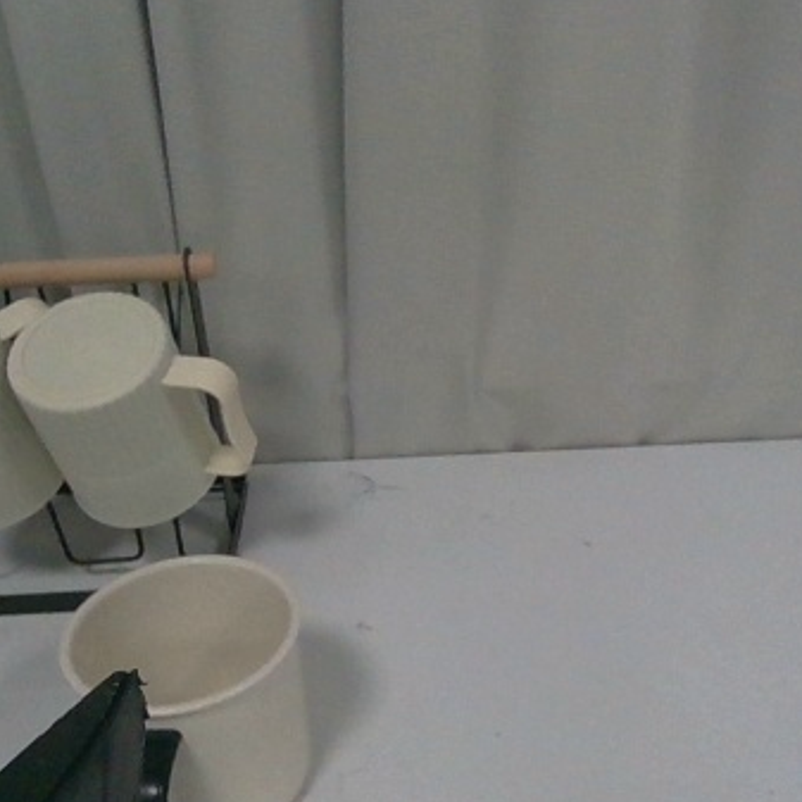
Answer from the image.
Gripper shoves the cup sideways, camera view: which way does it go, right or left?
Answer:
Left
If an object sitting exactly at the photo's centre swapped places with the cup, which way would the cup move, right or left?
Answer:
Right
